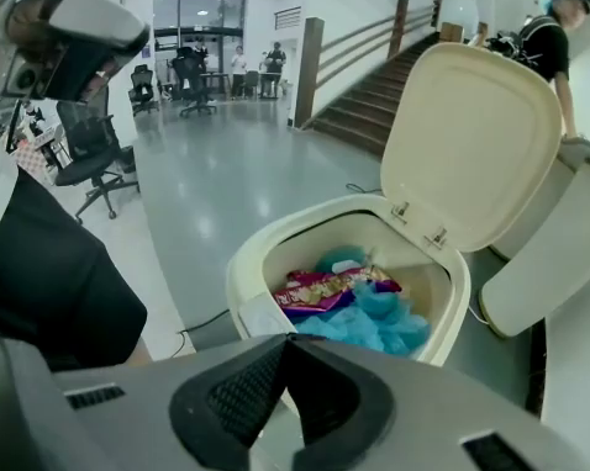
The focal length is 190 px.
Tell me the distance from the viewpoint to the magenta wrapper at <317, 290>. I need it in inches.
Approximately 10.9 in.

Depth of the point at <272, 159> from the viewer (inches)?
Approximately 57.4 in.

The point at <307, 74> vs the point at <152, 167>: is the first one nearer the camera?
No.

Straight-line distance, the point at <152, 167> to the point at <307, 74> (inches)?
Approximately 77.9 in.

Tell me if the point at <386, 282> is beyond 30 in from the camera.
No.

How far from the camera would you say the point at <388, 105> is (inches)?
Approximately 76.5 in.

